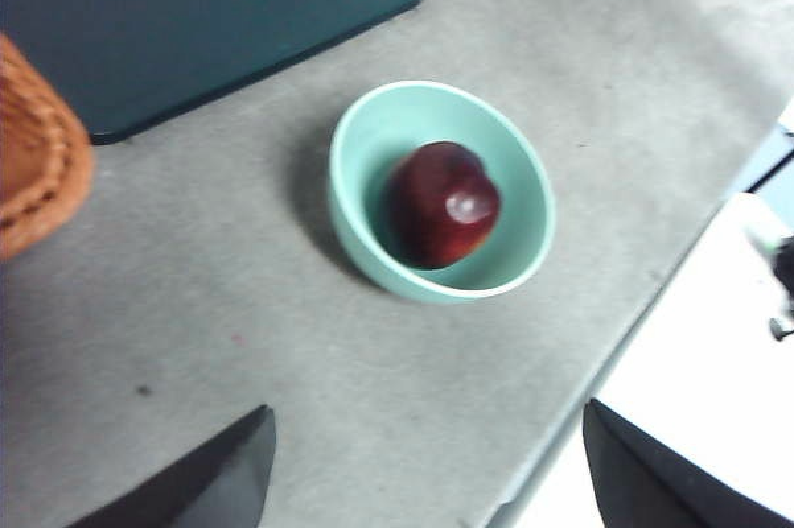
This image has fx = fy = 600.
To point right at the dark tray at (x=140, y=40), the image-frame shift for the gripper is up.
To point right at the pale green ceramic bowl at (x=404, y=115), the image-frame shift for the gripper is up.
To point right at the brown woven wicker basket at (x=46, y=155), the image-frame shift for the gripper is up.
To be level with the pale green ceramic bowl at (x=404, y=115), the gripper must still advance 0.23 m.
The dark tray at (x=140, y=40) lies ahead of the gripper tips, along the gripper axis, by 0.23 m.
